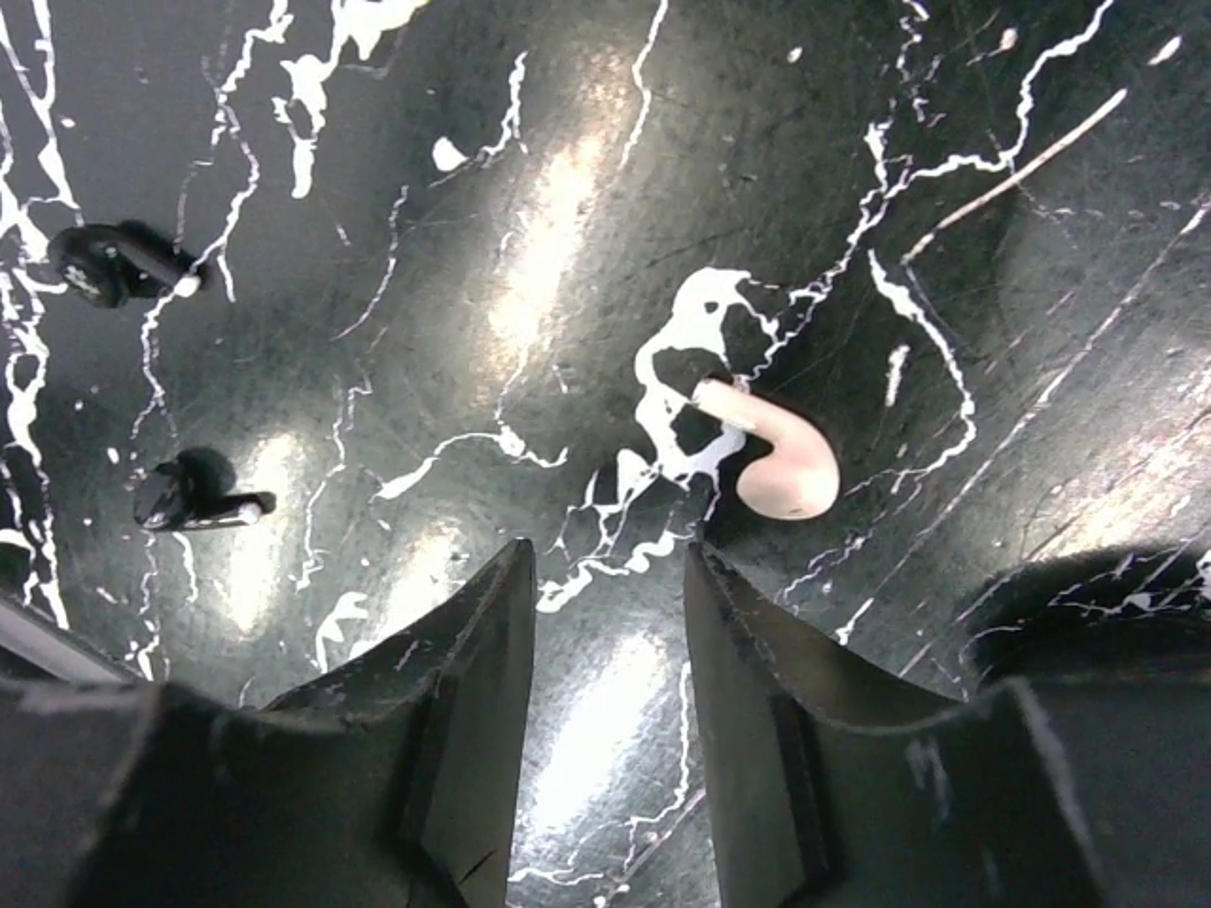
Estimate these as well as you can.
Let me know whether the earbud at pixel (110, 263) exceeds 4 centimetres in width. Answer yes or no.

no

